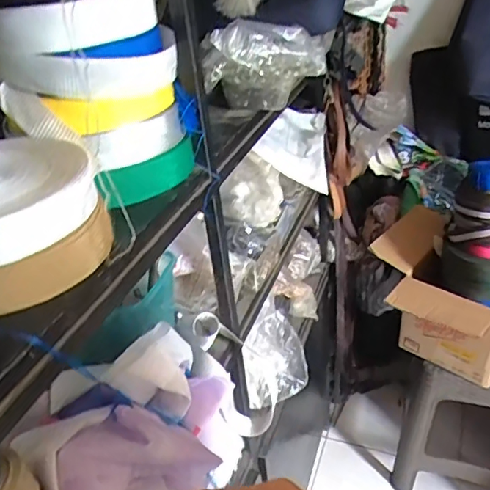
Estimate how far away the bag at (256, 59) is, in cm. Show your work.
Edge pixels: (201, 64), (326, 64)
True size ≈ 17.3 cm
Apparent size = 326 − 201 = 125 px
Focal length ≈ 520 px
Depth = focal length × true size / apparent size = 520 × 17.3 / 125 = 72.0 cm
